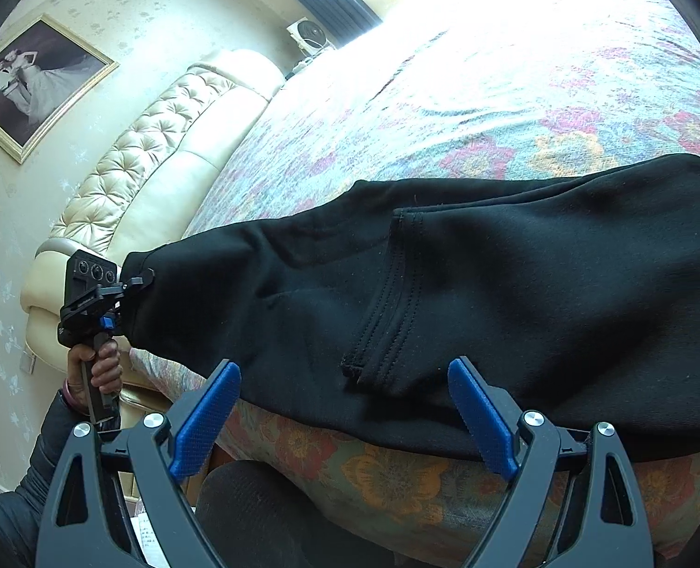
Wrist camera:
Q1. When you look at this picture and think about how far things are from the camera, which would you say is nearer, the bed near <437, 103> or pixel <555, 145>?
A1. pixel <555, 145>

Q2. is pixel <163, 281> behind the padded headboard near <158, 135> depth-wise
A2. no

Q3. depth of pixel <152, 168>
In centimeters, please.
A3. 94.8

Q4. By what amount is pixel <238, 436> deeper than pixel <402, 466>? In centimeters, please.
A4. 13.6

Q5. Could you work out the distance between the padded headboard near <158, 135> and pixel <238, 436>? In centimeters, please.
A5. 136.9

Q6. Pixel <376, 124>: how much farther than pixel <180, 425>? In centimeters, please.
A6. 33.1

